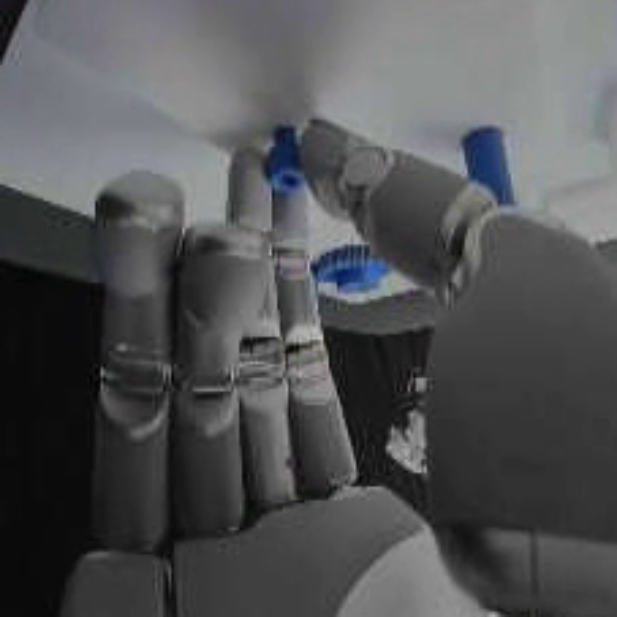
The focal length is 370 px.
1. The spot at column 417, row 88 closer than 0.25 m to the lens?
yes
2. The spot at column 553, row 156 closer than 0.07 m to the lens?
no
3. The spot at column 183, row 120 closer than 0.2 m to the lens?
yes
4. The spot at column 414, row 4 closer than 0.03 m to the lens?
no
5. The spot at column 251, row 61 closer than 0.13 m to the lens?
yes
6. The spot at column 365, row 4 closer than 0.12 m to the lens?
yes
